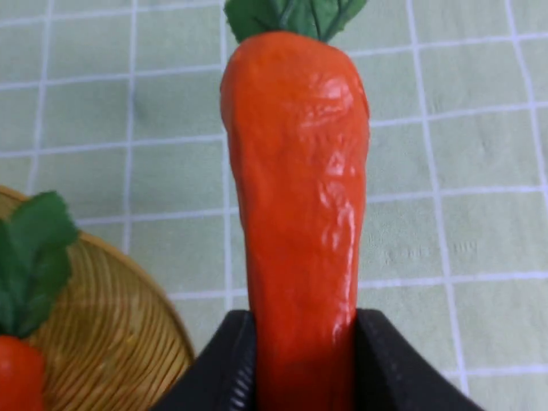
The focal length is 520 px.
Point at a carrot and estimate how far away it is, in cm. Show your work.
Location: (294, 107)
Edges: (239, 205), (364, 205)
Size in pixels = 364 - 239 = 125 px
Real size: about 2.4 cm
Distance from the camera = focal length * real size / size in pixels = 520 * 2.4 / 125 = 10.0 cm
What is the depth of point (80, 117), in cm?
25.4
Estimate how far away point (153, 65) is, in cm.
25.9
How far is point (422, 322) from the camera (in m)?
0.213
